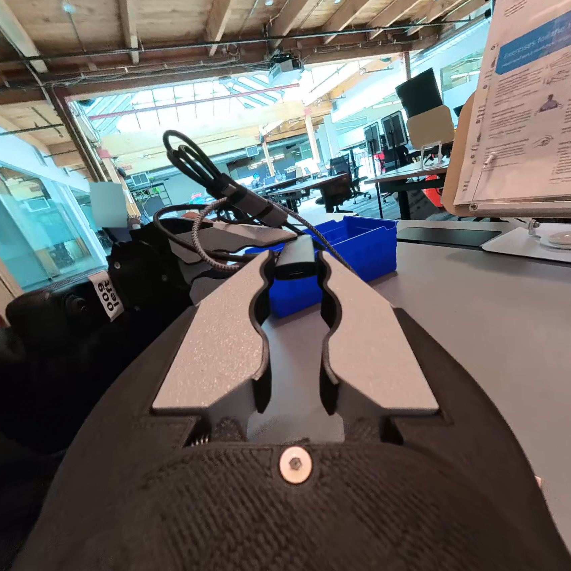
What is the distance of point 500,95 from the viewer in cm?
42.9

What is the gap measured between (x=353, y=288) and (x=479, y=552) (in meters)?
0.072

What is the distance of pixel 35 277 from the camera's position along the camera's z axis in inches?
180.06

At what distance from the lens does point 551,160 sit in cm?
36.9

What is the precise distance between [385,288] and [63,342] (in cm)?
46.0

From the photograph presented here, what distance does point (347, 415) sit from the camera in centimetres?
7.4

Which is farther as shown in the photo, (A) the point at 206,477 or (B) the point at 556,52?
(B) the point at 556,52

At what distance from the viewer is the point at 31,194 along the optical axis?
5.087 meters

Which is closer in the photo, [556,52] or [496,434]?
[496,434]

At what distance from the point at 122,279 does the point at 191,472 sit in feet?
0.740

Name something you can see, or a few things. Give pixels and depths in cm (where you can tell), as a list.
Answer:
- grey table (496, 338): 31.2 cm
- printed sheet (548, 94): 37.5 cm
- looped black cable (190, 153)
- blue bin (357, 251): 50.8 cm

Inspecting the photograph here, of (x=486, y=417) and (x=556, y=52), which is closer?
(x=486, y=417)

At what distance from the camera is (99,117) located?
15.949 feet

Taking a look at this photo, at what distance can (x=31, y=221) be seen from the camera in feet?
15.571

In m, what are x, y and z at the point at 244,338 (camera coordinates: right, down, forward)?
(-0.012, 0.016, 0.082)

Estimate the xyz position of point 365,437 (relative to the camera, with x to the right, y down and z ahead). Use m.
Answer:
(0.017, 0.032, 0.057)

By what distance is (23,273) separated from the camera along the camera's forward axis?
4.499 meters

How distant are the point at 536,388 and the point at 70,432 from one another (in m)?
0.501
